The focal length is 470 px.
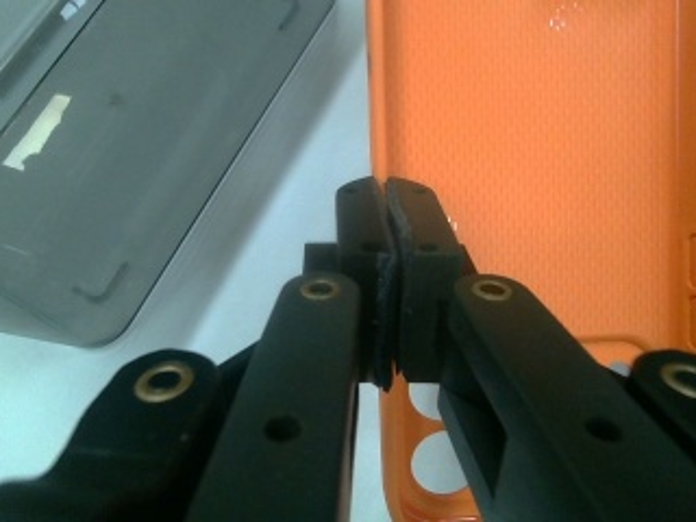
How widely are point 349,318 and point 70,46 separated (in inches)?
4.59

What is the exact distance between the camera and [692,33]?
0.119 m

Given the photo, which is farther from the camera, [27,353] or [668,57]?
[27,353]

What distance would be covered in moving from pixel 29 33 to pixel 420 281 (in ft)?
1.024

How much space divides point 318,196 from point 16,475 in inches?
6.71

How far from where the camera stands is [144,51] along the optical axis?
0.151 meters

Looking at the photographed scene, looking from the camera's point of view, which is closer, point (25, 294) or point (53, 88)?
point (53, 88)

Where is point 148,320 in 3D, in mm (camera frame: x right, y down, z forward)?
(-87, 26, 205)

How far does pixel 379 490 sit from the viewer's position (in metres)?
0.170

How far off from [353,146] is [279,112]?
0.141 ft

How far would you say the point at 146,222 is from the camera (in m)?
0.188

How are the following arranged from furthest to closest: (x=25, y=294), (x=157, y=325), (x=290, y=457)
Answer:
(x=157, y=325)
(x=25, y=294)
(x=290, y=457)

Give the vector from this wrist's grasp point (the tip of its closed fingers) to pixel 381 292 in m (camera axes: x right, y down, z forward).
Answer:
(0.001, 0.010, -0.026)

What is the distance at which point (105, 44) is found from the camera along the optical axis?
13.7cm

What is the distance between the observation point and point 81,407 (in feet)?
0.646

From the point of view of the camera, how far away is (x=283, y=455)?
47mm

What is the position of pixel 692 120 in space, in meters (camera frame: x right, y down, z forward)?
(0.087, -0.035, 0.117)

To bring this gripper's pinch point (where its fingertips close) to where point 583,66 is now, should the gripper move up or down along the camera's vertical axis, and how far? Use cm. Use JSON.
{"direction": "up", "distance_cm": 4.3}

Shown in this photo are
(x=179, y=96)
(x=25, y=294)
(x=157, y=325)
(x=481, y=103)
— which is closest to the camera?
(x=481, y=103)

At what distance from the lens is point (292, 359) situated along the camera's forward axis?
0.061 meters

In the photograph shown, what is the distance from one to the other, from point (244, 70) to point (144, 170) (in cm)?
6.4

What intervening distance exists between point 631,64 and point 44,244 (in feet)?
0.571

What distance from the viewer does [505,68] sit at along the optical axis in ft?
0.370

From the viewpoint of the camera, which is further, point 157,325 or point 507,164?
point 157,325

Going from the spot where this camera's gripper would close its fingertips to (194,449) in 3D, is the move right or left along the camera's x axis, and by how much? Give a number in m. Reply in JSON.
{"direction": "left", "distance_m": 0.022}

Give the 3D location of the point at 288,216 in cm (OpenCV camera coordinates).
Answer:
(-2.7, -2.0, 21.2)

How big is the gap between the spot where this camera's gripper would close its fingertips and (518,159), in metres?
0.043
